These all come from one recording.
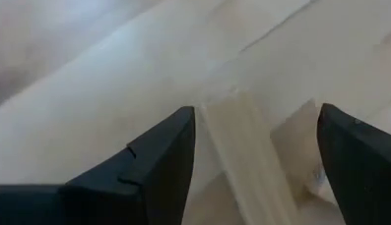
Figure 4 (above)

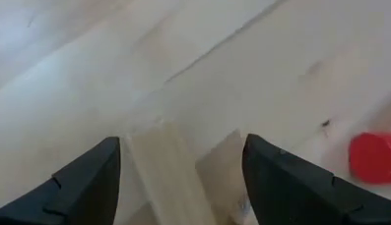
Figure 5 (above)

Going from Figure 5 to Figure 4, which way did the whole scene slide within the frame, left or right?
right

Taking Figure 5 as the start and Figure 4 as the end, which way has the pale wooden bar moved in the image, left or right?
right

